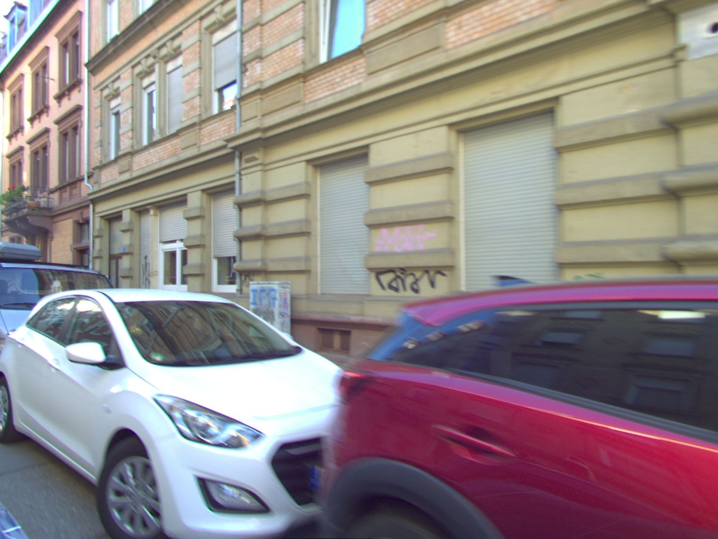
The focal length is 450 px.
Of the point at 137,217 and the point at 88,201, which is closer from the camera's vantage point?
the point at 137,217

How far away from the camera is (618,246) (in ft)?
16.3

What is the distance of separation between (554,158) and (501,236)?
3.68 feet

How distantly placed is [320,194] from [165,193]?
5.35 meters

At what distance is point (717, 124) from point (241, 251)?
24.8 feet

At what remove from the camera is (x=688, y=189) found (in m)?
4.62

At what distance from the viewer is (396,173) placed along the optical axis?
21.9ft

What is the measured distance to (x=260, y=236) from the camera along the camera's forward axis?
334 inches

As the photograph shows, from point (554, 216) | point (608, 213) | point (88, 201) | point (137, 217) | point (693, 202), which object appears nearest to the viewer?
point (693, 202)

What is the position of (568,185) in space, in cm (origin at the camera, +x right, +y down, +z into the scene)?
(238, -93, 526)

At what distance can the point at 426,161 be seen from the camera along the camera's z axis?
6419mm

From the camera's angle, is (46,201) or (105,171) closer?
(105,171)

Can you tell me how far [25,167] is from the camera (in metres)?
19.0

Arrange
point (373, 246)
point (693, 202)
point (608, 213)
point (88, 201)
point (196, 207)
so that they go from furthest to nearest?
1. point (88, 201)
2. point (196, 207)
3. point (373, 246)
4. point (608, 213)
5. point (693, 202)

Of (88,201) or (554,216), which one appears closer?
(554,216)

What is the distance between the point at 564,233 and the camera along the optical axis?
5.61m

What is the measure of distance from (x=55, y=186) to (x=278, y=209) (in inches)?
513

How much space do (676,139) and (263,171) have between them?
646 centimetres

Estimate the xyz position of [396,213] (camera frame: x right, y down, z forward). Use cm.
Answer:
(55, -81, 671)

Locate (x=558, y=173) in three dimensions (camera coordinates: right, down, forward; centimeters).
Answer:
(245, -115, 569)

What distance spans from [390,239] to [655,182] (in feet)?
10.9

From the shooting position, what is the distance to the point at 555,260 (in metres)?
5.71

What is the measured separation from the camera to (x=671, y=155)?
15.7 feet
